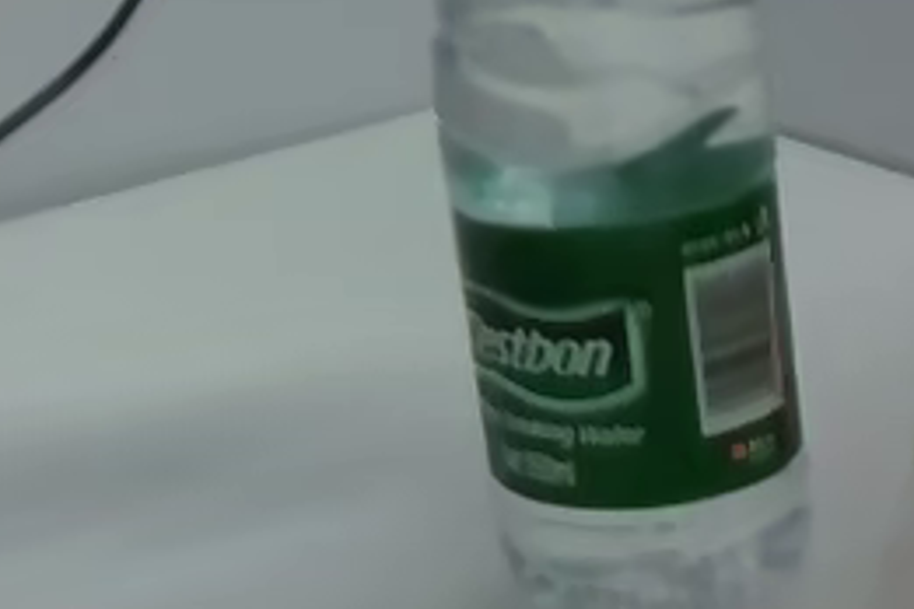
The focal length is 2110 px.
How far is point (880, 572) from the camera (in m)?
0.473
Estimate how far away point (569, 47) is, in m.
0.371
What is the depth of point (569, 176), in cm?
37.6
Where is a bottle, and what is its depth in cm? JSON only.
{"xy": [607, 138], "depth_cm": 37.2}
